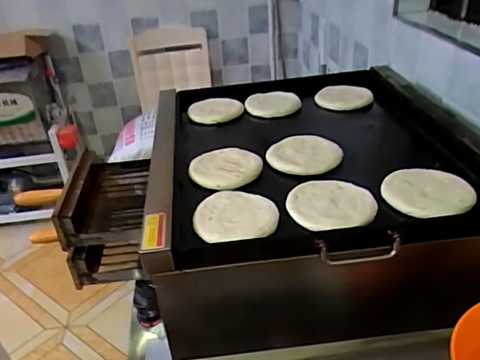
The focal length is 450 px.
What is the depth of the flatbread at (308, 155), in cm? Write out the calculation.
Endpoints: (264, 156), (343, 156)
Actual span ~ 14.6 cm
Span in the image = 343 - 264 = 79 px
Distance from the camera = focal length * actual span / span in the image = 450 * 14.6 / 79 = 83.2 cm
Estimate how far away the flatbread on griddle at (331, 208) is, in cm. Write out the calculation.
Endpoints: (285, 205), (377, 205)
Actual span ~ 14.2 cm
Span in the image = 377 - 285 = 92 px
Distance from the camera = focal length * actual span / span in the image = 450 * 14.2 / 92 = 69.5 cm
